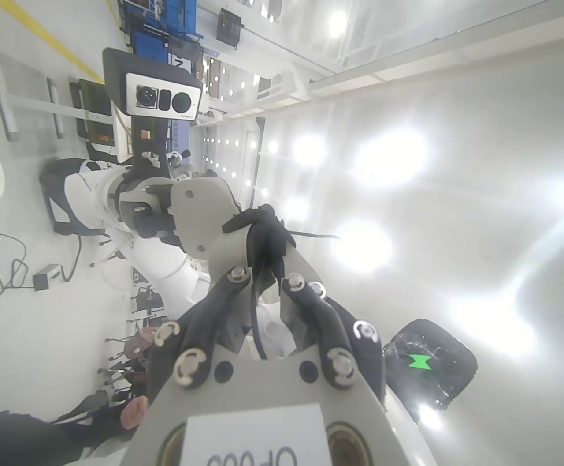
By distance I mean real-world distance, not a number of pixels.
* **the point at <57, 89> ↔ the point at <424, 203> distance:** 4.61m
* **camera range gap the point at <372, 36> over the point at <57, 89>:** 2.52m
* **depth at the point at <424, 203>:** 3.08m
* **greater camera distance (the point at <60, 90>, the point at <94, 31>):** the point at <94, 31>
* **measured distance the point at <60, 90> to the point at <372, 36>:** 5.68m
* **lens-to-point at <397, 305> distance:** 3.13m
* **the point at <209, 95> z distance from camera:** 6.14m
